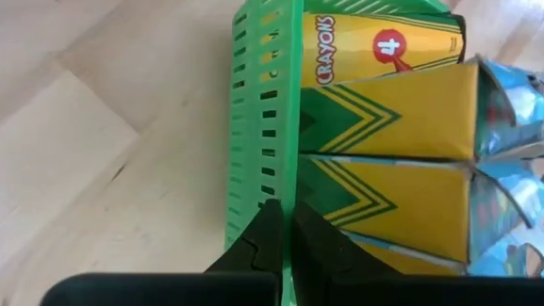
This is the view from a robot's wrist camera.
What is the distance between the camera and the surface at x=366, y=20, in cm? Answer in a sentence.
The range from the camera to the surface at x=366, y=20 is 12.9 cm.
What is the distance between the camera and the surface at x=227, y=146, in cm? Answer in a sentence.
The range from the camera to the surface at x=227, y=146 is 16.8 cm.
What is the distance between the camera and the surface at x=487, y=106, in cm? Answer in a sentence.
The range from the camera to the surface at x=487, y=106 is 9.4 cm.
What is the distance between the camera and the surface at x=172, y=4, in cm? Answer in a sentence.
The range from the camera to the surface at x=172, y=4 is 14.2 cm.
What is the distance between the camera and the surface at x=321, y=178, in cm? Answer in a sentence.
The range from the camera to the surface at x=321, y=178 is 12.0 cm.
